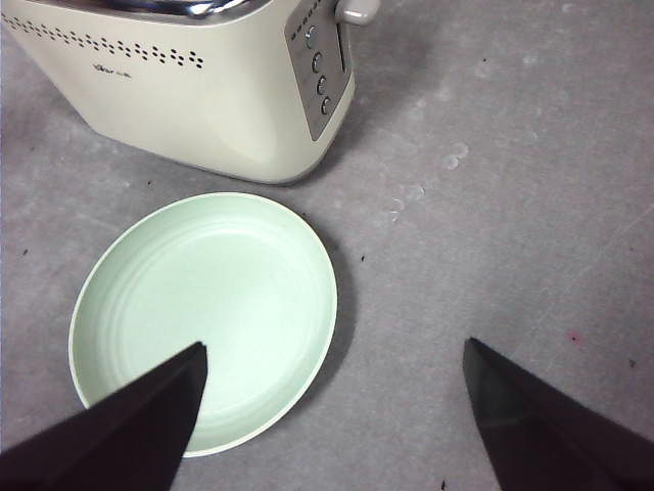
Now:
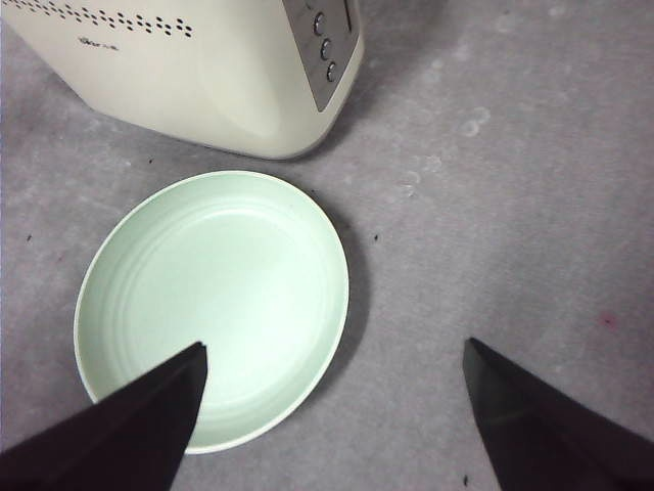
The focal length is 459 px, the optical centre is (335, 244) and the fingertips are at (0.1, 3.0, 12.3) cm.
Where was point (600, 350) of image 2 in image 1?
[567, 365]
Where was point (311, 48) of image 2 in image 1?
[308, 83]
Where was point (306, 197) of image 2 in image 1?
[298, 219]
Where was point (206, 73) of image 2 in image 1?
[212, 101]
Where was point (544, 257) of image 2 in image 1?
[516, 279]
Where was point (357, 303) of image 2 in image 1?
[343, 318]
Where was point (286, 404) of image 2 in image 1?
[273, 412]
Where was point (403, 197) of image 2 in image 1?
[388, 222]
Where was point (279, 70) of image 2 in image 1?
[279, 101]
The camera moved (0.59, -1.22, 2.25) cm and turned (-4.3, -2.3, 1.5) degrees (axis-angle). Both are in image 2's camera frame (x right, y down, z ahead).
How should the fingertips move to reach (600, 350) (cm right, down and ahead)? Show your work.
Match in image 1: (567, 365)
Lens distortion: small
Without the rotation = (567, 365) rotated by (4.3, 2.3, -1.5) degrees = (589, 325)
Shift in y = 325 - 350 = -25 px
Pixels from centre = 325 - 244 = 81 px
Depth = (focal length × move down - pixels from centre × move ahead) / shift = (459 × (-1.22) - 81 × 2.25) / (-25) = (-559.98 - 182.25) / (-25) = -742.23 / (-25) = 29.7 cm
Right of the camera ≈ 17.0 cm
Down from the camera ≈ 6.8 cm
Offset = (right, down, depth) - fingertips = (17.0, 6.8, 29.7) - (0.1, 3.0, 12.3) = (16.9, 3.8, 17.4) cm
Between the fingers? no
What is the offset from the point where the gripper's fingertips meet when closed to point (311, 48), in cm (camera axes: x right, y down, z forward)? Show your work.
Match in image 1: (308, 83)
Lens distortion: small
Without the rotation = (308, 83) rotated by (4.3, 2.3, -1.5) degrees = (321, 44)
Shift in x = 321 - 311 = 10 px
Pixels from centre = 321 - 335 = -14 px
Depth = (focal length × move right - pixels from centre × move ahead) / shift = (459 × 0.59 - (-14) × 2.25) / 10 = (270.81 - (-31.5)) / 10 = 302.31 / 10 = 30.2 cm
Right of the camera = (x - centre x) × depth / focal length = (311 - 335) × 30.2 / 459 = -1.6 cm
Down from the camera = (y - centre y) × depth / focal length = (48 - 244) × 30.2 / 459 = -12.9 cm
Offset = (right, down, depth) - fingertips = (-1.6, -12.9, 30.2) - (0.1, 3.0, 12.3) = (-1.7, -15.9, 17.9) cm
Between the fingers? no
